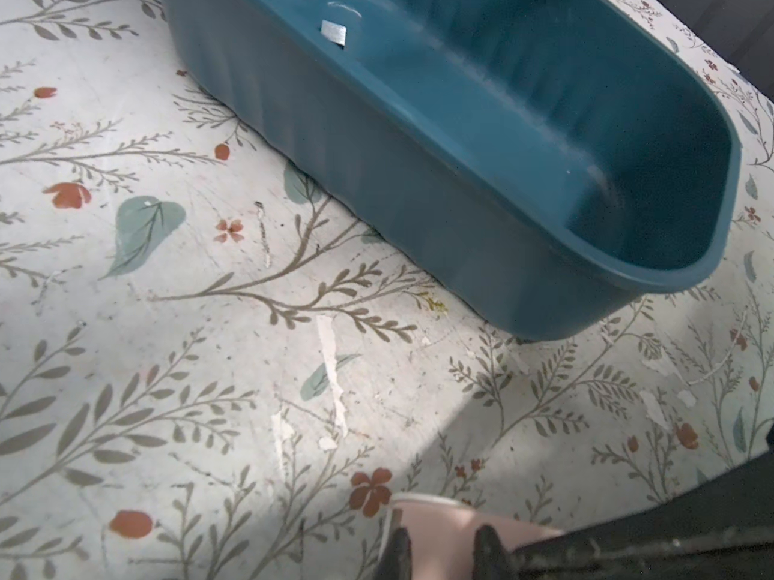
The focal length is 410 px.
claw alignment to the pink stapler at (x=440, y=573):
right by 0.0 cm, down by 0.6 cm
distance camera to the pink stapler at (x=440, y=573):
9.6 cm
